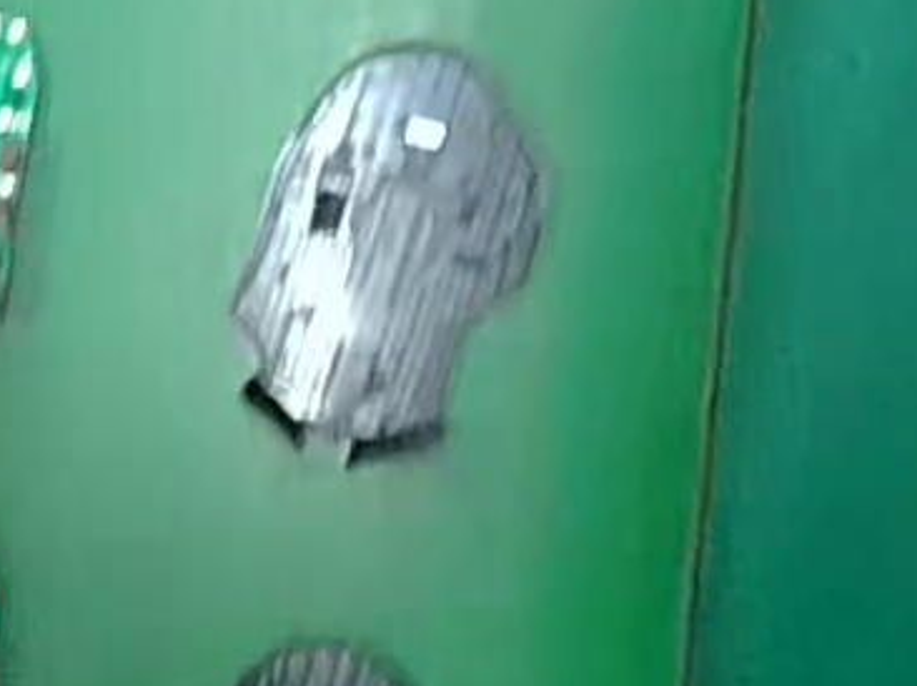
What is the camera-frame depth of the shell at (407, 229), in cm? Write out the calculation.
Edge pixels: (485, 72), (283, 433)
True size parallel to the image plane ≈ 11.9 cm
Size in the image = √((485 − 283)² + (433 − 72)²) = 414 px
Focal length ≈ 1590 px
Depth = focal length × true size ÷ size in the image = 1590 × 11.9 ÷ 414 = 45.7 cm
